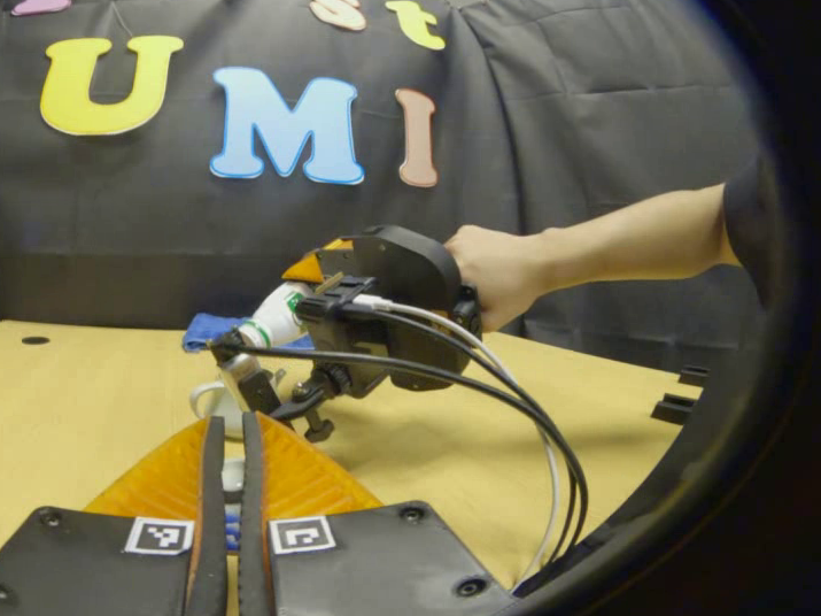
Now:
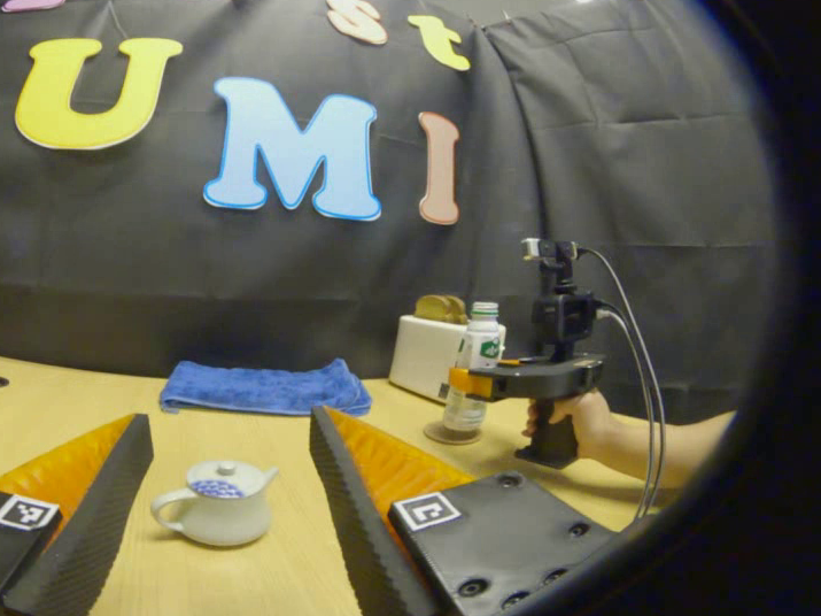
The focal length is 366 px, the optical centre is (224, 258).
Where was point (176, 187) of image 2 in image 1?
[185, 163]
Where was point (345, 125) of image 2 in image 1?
[329, 104]
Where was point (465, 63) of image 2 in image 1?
[440, 43]
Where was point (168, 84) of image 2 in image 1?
[173, 75]
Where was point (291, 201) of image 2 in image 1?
[284, 170]
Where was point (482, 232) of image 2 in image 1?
[462, 192]
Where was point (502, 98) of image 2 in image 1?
[477, 72]
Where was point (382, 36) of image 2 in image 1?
[362, 22]
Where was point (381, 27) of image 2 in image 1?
[360, 13]
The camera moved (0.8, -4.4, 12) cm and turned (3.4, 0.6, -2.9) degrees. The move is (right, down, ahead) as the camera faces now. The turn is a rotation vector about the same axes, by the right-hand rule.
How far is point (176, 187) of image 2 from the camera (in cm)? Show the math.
Match in image 1: (185, 163)
Lens distortion: too large to triangulate
Estimated depth ~ 68.2 cm
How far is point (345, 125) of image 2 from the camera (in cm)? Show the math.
Match in image 1: (329, 104)
Lens distortion: too large to triangulate
Estimated depth ~ 73.7 cm
